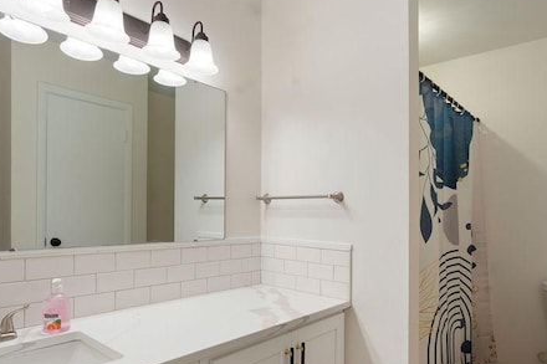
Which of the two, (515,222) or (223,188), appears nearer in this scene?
(223,188)

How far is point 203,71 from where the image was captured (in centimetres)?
173

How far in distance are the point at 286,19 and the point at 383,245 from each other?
1.28 metres

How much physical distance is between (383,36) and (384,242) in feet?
2.94

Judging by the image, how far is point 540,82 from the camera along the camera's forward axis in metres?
2.59

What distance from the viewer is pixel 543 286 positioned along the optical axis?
240 cm

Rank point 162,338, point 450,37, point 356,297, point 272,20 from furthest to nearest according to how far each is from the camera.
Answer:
point 450,37 → point 272,20 → point 356,297 → point 162,338

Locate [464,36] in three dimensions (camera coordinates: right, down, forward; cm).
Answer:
(133, -101, 260)

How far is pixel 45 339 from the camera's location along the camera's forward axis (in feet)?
3.71

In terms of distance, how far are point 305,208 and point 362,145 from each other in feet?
1.40

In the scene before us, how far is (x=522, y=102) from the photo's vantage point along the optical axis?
8.68 ft

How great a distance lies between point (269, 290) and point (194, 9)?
1.41 m

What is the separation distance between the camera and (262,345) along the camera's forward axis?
1297 millimetres

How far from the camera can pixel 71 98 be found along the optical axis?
4.61 feet

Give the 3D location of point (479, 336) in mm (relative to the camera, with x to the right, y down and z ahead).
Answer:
(1492, 1118, 2686)

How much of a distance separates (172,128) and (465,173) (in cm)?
191

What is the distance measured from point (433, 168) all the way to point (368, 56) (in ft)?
2.45

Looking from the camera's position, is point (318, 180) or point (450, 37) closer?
point (318, 180)

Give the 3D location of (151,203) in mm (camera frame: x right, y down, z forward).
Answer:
(-525, 92, 1625)

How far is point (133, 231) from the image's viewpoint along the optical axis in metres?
1.55

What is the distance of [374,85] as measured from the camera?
166cm

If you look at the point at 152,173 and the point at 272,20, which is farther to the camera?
the point at 272,20

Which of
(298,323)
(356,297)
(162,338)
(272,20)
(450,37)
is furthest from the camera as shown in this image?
(450,37)
